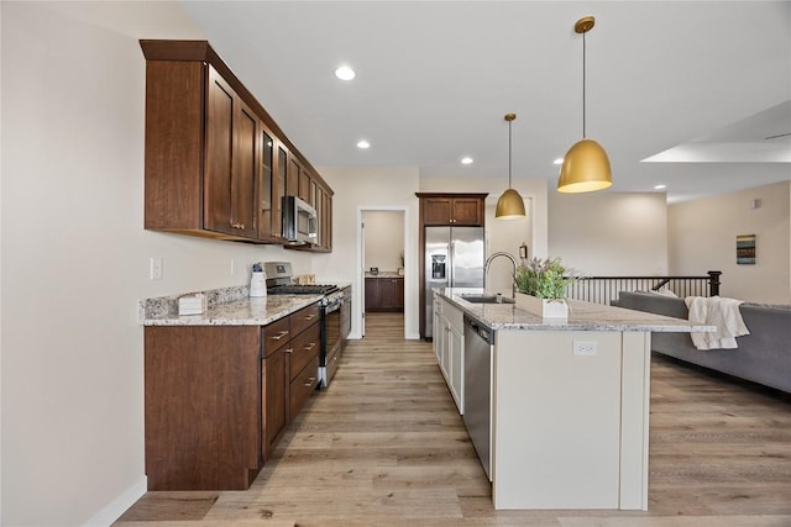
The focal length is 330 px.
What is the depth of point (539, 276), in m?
2.014
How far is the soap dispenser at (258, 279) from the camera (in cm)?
295.5
